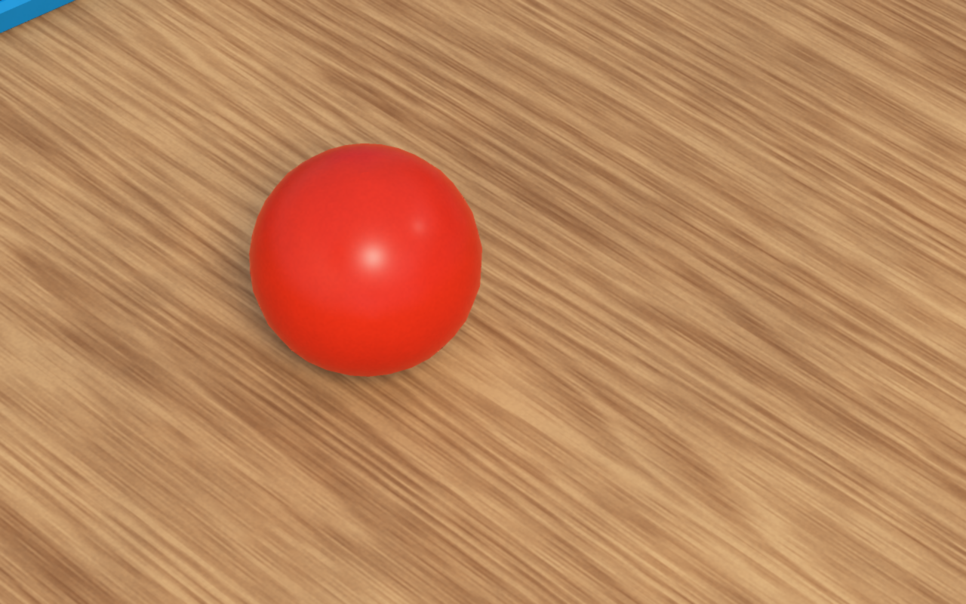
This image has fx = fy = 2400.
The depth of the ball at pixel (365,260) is 16.6 in.
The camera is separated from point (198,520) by 16.8 in.
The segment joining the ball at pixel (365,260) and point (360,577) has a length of 2.2 in.
